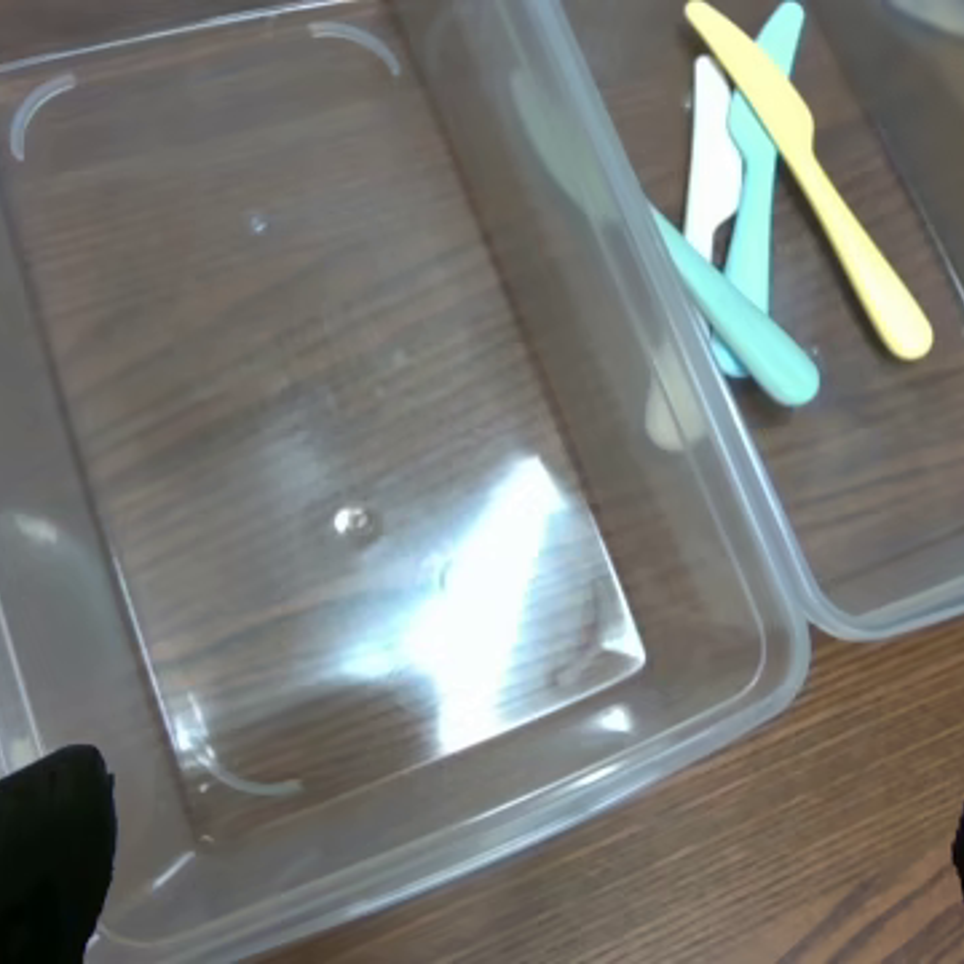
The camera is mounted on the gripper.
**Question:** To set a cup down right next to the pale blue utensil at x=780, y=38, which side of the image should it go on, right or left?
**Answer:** right

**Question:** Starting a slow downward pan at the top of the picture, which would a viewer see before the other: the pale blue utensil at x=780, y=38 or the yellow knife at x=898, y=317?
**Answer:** the pale blue utensil

